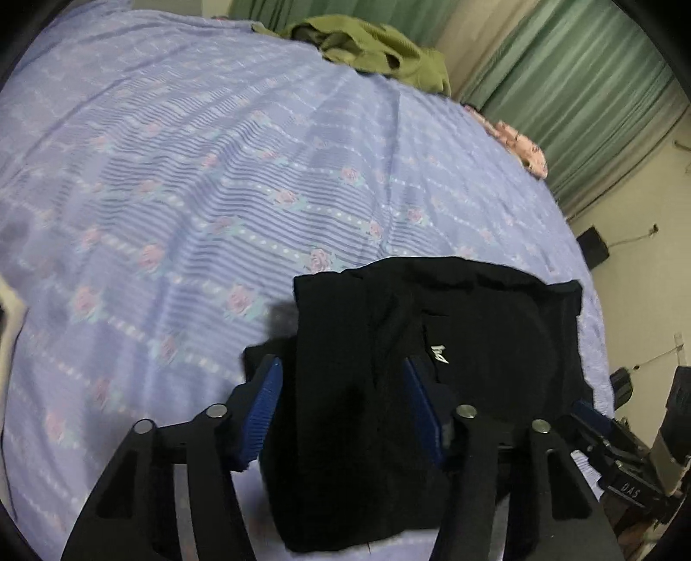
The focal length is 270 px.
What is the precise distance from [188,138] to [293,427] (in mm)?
284

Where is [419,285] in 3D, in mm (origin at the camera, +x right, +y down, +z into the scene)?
(65, -7, 220)

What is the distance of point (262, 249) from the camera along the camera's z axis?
0.19m

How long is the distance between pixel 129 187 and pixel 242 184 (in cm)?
11.1

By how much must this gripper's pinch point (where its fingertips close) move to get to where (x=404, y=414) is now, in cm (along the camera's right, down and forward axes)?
(4.1, 4.5, 2.9)

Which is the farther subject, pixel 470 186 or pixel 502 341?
pixel 470 186

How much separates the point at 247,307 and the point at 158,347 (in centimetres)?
6.9

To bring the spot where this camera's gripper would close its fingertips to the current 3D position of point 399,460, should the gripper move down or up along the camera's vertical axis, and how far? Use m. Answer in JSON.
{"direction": "down", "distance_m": 0.074}

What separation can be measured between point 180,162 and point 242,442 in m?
0.24

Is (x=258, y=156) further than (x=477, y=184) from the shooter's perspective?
No

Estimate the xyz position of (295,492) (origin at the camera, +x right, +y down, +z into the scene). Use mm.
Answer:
(-29, 121, 126)

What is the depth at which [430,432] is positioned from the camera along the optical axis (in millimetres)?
72

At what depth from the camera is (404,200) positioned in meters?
0.28

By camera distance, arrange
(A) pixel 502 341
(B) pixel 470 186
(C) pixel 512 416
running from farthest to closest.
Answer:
(B) pixel 470 186
(A) pixel 502 341
(C) pixel 512 416

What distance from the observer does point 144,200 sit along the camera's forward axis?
0.17 m

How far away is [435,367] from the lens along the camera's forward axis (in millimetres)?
189

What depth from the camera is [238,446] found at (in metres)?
0.06

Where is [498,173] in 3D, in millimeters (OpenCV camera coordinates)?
(382, -294, 522)

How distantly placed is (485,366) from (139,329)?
28.3 cm

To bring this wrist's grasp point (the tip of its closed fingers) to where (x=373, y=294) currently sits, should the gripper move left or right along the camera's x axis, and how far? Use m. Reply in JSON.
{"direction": "right", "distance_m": 0.021}

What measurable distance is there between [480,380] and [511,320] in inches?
4.04

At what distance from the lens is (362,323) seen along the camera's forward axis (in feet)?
0.53

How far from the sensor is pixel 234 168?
21.3 centimetres

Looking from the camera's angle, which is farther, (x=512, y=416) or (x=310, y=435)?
(x=512, y=416)

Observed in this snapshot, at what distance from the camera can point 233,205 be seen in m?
0.20

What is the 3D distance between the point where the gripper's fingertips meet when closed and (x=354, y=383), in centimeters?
1.8

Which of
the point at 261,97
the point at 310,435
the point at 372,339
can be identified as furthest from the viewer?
the point at 261,97
